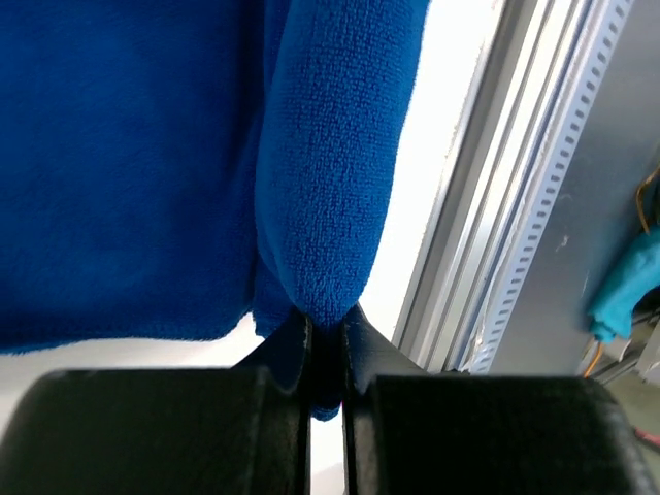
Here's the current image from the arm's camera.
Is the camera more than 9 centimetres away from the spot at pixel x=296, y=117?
Yes.
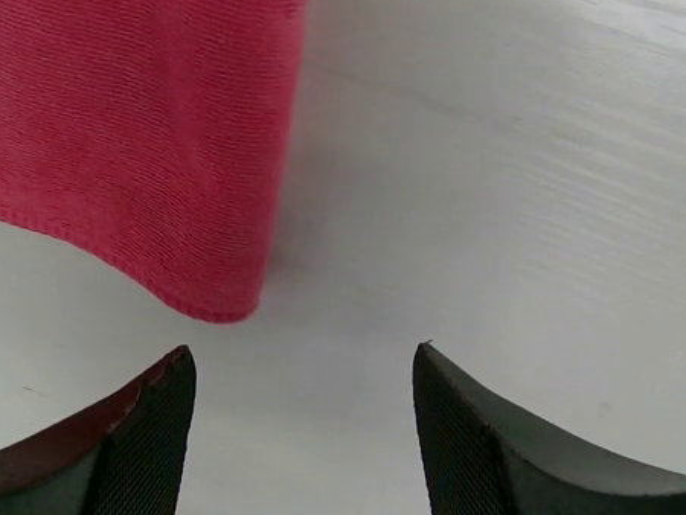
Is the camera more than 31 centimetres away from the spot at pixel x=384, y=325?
No.
